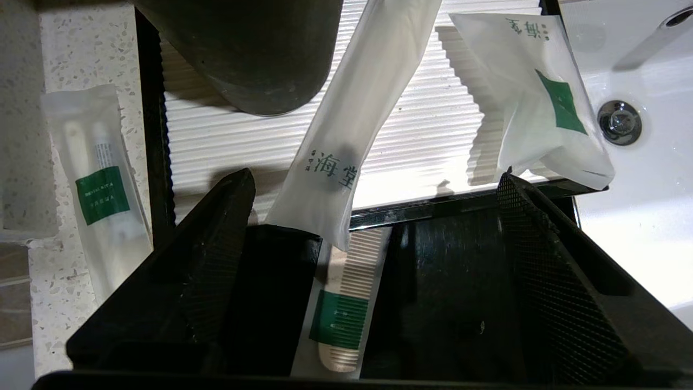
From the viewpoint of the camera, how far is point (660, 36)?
14.35 inches

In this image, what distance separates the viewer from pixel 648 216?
40.1 centimetres

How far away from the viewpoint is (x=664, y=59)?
0.417 meters

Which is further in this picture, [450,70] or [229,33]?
[450,70]

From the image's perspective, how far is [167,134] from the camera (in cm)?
15.9

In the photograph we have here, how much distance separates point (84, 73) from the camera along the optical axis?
0.225m

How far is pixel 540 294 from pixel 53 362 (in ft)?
0.826

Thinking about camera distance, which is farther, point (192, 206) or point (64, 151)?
point (64, 151)

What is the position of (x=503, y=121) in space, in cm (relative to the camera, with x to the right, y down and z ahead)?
(7.7, -3.9, 17.2)

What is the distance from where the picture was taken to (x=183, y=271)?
86 mm

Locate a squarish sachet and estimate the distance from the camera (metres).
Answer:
[536,92], 0.143 metres

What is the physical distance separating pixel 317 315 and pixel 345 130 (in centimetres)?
10.9

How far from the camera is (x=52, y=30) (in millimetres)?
228

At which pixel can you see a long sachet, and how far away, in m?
[352,124], 0.148 m

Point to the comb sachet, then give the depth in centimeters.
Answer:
[341, 303], 19.9 centimeters

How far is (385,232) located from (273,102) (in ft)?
0.336

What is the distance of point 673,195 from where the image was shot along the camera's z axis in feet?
1.339

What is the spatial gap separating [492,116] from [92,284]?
0.239 m

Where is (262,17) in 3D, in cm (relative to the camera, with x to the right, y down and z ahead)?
(-2.1, -4.4, 8.5)

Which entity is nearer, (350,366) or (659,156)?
(350,366)
